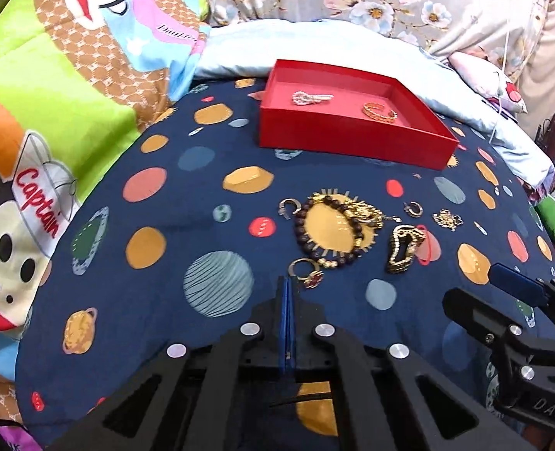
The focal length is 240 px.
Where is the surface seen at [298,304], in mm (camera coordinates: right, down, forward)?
(9, 34, 99)

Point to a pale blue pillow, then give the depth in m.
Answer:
(365, 43), 0.726 m

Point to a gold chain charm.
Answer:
(447,219)

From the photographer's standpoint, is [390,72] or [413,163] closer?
[413,163]

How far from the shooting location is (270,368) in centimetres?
6.7

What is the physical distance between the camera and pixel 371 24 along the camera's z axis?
2.582ft

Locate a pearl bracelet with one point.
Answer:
(312, 98)

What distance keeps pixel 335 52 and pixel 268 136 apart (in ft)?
1.588

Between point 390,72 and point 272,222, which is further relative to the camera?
point 390,72

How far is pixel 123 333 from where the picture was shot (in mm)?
125

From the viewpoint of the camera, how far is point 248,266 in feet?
0.544

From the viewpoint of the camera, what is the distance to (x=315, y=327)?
81 mm

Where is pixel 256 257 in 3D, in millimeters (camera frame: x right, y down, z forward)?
(-15, 23, 171)

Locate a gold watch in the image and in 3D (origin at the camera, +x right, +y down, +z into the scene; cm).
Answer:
(404, 248), at (10.2, 1.9, 17.3)

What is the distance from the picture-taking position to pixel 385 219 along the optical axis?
0.658ft

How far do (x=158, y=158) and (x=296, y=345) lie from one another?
0.809 feet

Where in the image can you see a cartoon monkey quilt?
[56, 105]

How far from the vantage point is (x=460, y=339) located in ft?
0.424

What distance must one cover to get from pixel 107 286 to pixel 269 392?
0.139 meters

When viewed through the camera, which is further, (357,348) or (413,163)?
(413,163)

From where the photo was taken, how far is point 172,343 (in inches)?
5.03

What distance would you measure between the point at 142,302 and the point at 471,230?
1.037 feet

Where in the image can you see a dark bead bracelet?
[328, 258]
